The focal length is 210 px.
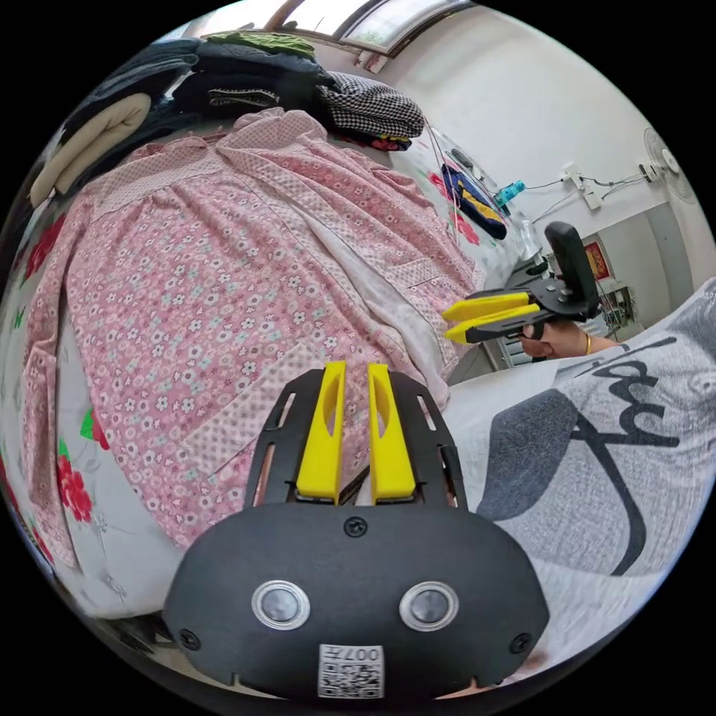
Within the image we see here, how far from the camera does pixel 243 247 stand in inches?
6.73

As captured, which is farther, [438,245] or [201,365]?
[438,245]

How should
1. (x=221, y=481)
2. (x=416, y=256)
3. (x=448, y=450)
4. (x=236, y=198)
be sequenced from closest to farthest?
(x=448, y=450), (x=221, y=481), (x=236, y=198), (x=416, y=256)

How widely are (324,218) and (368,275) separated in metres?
0.094

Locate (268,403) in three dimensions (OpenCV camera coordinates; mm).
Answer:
(-76, 30, 155)

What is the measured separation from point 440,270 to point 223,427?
1.167ft

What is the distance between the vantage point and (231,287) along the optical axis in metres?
0.161

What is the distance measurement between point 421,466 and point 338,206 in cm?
30.8

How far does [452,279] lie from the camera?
318 mm

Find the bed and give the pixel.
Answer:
[112,522]

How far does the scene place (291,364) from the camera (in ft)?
0.559

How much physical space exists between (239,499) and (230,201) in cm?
30.5

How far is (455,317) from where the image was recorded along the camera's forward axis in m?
0.256

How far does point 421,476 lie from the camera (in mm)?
64

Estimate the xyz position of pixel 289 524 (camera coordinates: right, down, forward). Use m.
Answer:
(-0.020, 0.043, 0.045)

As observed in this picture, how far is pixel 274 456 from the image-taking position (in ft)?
0.223

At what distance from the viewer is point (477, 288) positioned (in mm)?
356

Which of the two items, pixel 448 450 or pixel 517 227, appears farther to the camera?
pixel 517 227
